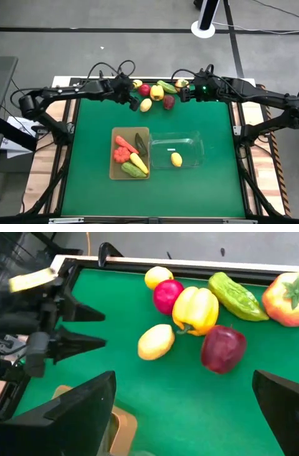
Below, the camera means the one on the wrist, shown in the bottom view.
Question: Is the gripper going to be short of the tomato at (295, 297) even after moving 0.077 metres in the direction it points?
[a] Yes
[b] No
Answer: a

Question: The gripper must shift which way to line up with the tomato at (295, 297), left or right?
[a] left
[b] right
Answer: b

